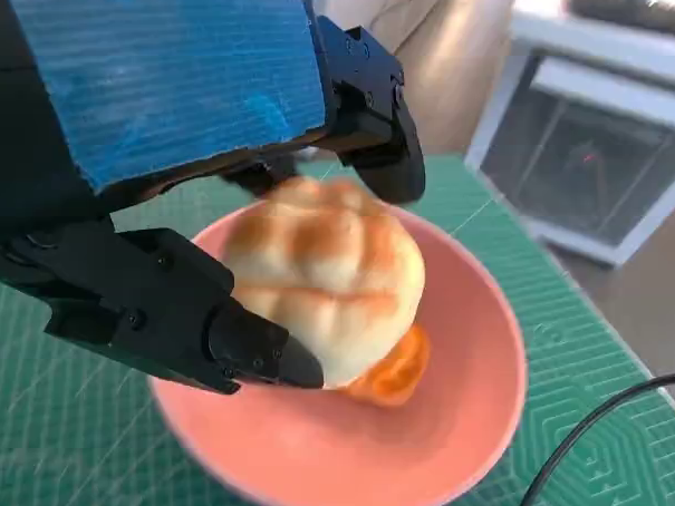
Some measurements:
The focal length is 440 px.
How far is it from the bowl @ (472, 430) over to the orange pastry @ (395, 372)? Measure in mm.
Roughly 52 millimetres
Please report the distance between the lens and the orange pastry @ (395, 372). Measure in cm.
Roughly 25.7 centimetres
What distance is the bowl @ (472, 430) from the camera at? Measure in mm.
Roughly 228 millimetres
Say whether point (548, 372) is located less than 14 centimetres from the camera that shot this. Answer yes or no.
No
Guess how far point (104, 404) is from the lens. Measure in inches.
Roughly 10.6 inches
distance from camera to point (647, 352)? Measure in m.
Roughly 1.072 metres
